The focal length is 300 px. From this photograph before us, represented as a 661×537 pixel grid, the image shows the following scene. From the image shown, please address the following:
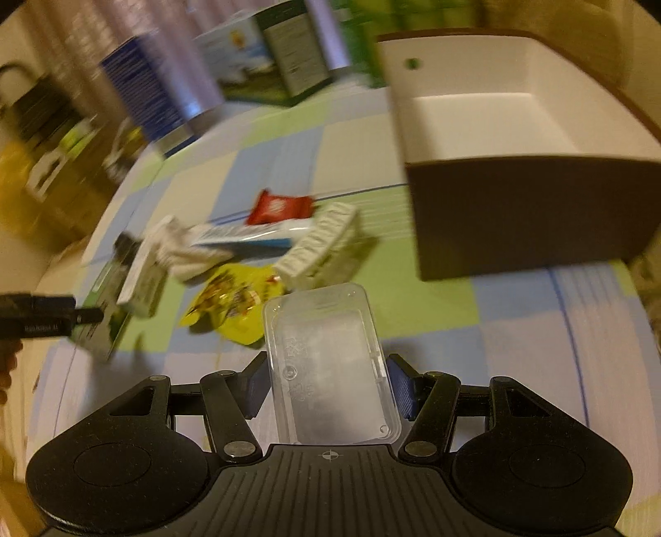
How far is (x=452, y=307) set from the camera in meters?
0.23

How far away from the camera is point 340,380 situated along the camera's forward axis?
0.13 meters

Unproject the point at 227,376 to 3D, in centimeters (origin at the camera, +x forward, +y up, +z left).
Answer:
(10.0, -3.1, 3.5)

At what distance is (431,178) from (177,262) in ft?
0.89

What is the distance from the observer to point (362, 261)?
0.913 feet

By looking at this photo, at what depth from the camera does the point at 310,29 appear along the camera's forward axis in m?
0.42

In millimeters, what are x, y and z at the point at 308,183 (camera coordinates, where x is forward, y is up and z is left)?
(365, 125, 25)

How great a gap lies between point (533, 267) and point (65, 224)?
1.68m

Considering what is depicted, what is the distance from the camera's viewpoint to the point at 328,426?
0.397ft

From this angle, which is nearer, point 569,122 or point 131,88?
point 569,122

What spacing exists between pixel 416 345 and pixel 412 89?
396mm

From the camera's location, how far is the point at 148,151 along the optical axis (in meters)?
0.65

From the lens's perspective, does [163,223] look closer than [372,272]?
No

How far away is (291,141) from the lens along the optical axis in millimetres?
434

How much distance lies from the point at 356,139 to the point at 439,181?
0.27 metres

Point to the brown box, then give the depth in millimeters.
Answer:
[533,207], 163 millimeters

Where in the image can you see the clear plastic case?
[331, 368]

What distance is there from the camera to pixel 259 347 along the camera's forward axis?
261mm

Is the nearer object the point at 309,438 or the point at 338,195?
the point at 309,438
